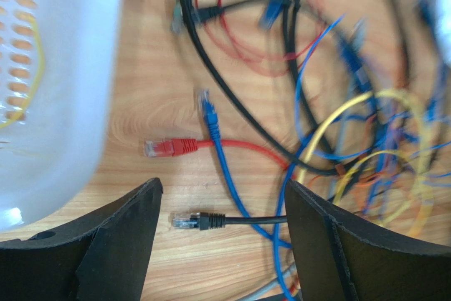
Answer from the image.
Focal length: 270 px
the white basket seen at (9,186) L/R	left
